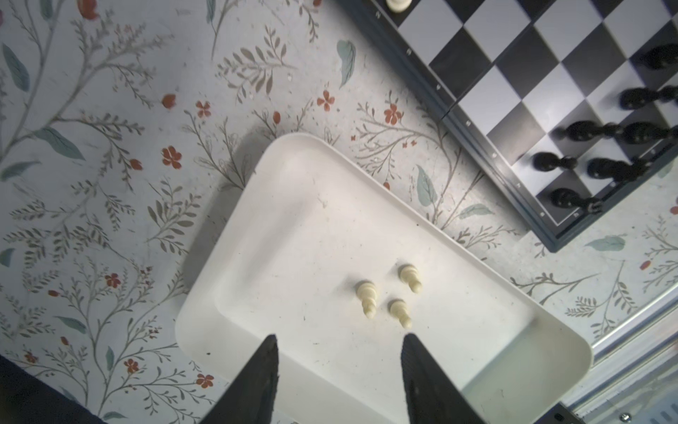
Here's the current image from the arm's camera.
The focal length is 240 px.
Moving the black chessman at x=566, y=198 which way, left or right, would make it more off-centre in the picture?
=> right
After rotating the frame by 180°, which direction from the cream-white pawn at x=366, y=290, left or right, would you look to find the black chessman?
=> left
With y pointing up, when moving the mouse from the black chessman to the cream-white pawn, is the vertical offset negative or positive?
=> negative
